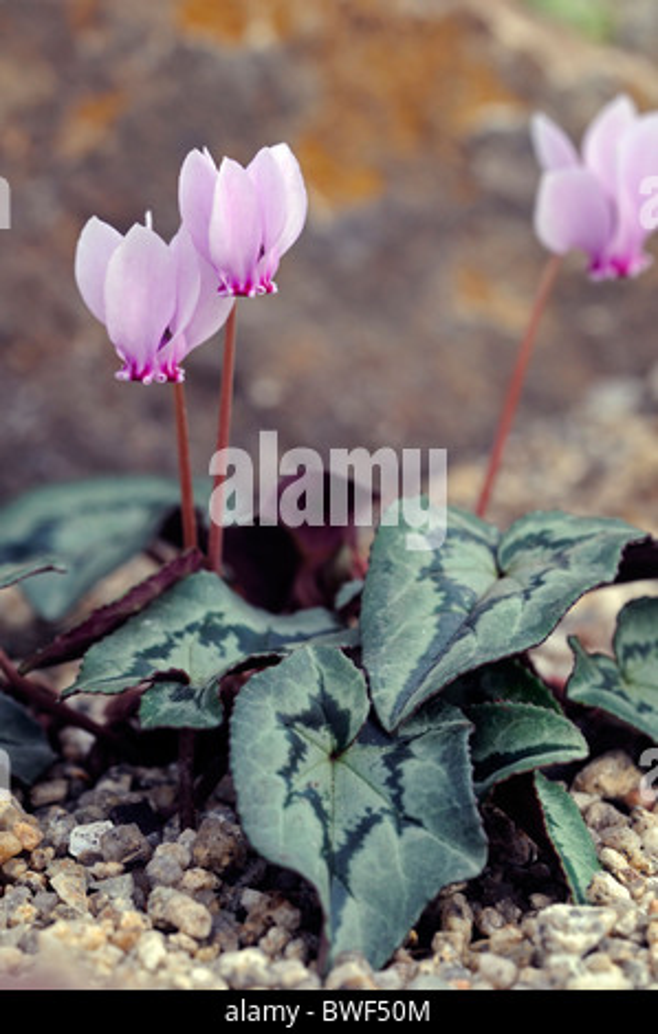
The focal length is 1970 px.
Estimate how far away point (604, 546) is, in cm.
29.3
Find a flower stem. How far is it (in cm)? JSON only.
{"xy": [223, 445], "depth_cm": 29.2}
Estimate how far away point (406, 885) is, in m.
0.257
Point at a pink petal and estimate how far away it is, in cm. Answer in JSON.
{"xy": [139, 298], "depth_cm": 27.2}
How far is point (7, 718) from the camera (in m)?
0.310
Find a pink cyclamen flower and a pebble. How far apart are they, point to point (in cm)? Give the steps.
Pink cyclamen flower: at (148, 295), depth: about 27.3 cm
Pebble: at (179, 911), depth: about 26.3 cm
Gap across the image: about 8.4 cm
Depth gap = 27.3 - 26.3 = 1.0 cm
Straight-line distance = sqrt(gap across the image^2 + depth gap^2) = sqrt(8.4^2 + 1.0^2) = 8.5 cm
